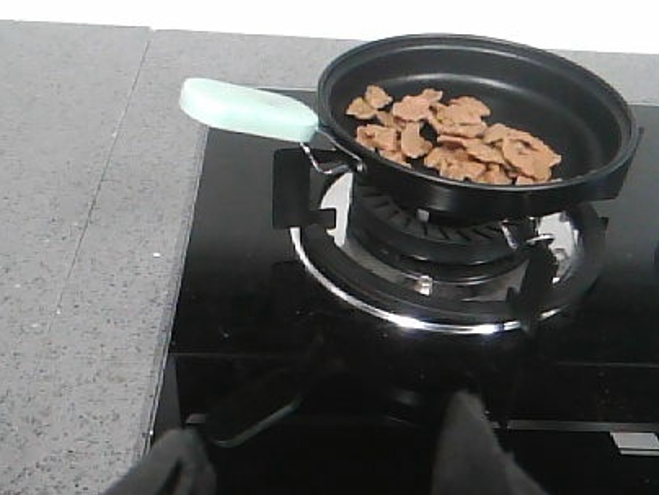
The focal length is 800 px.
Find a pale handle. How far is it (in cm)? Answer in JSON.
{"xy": [250, 110], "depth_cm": 34.3}
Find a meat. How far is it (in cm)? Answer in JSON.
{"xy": [451, 134], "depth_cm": 42.2}
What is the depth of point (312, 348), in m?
0.402
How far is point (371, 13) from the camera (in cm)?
66.9
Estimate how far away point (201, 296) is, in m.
0.426
